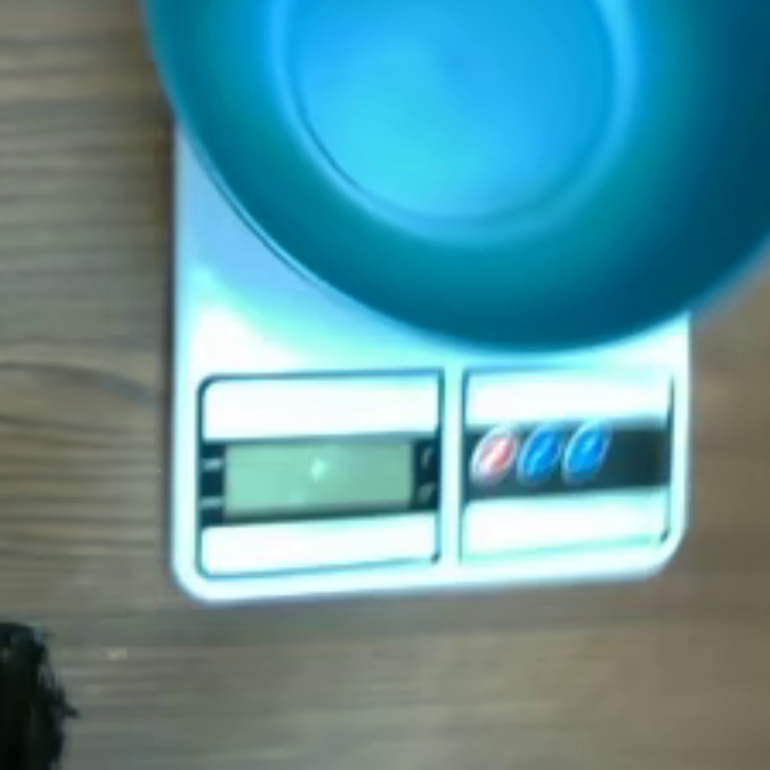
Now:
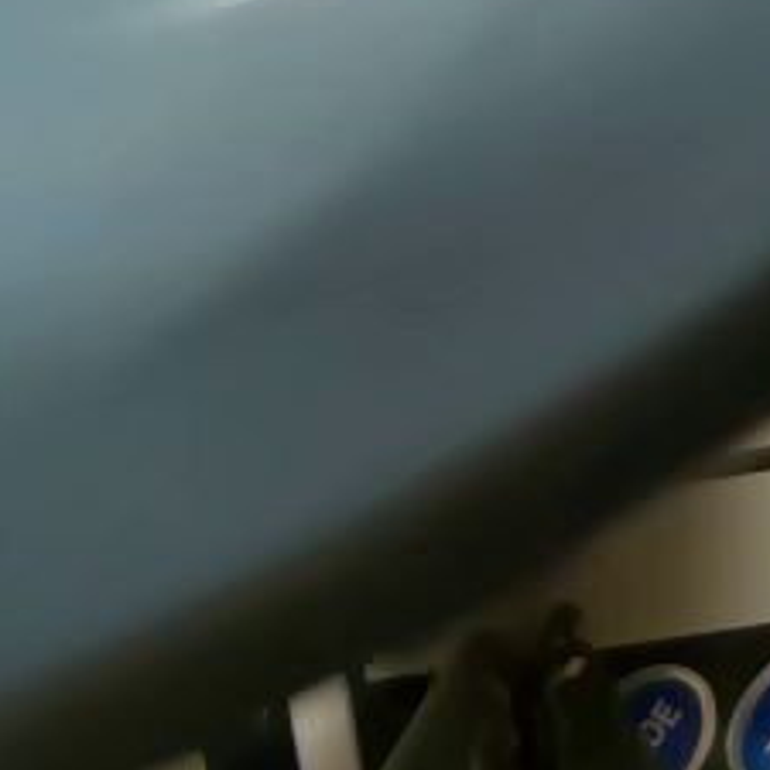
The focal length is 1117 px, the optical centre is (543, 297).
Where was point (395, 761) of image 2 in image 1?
on the gripper
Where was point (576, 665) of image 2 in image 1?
on the gripper
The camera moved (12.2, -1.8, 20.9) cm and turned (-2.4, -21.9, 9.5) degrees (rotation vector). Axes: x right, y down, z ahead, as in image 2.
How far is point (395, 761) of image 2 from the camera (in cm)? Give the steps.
Match in image 1: it moves with the camera, so can't triangulate
Depth by eye ≈ 7.0 cm
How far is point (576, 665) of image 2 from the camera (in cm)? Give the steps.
Match in image 1: it moves with the camera, so can't triangulate
Depth by eye ≈ 8.5 cm
